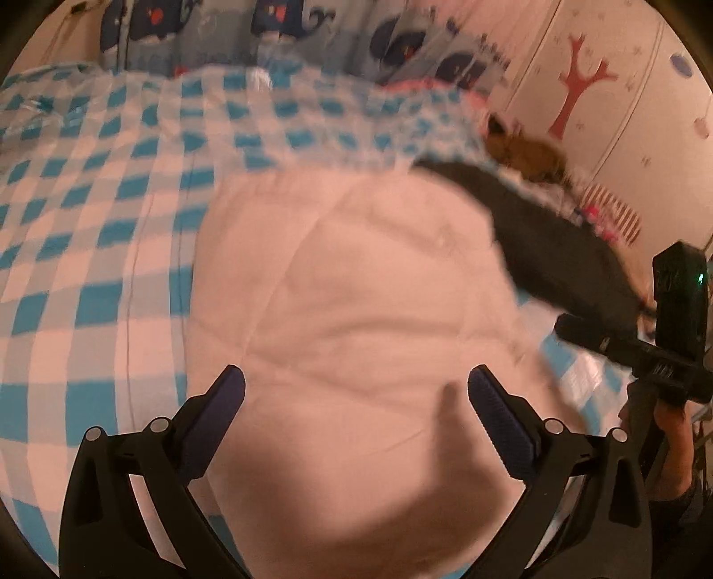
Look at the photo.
In this image, the depth of point 514,100 is roughly 0.988 m.
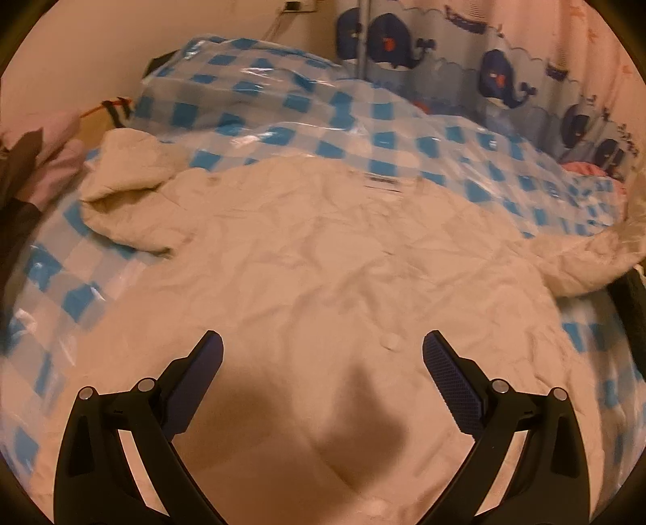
In this image, the depth of point 479,270 is roughly 0.262 m.
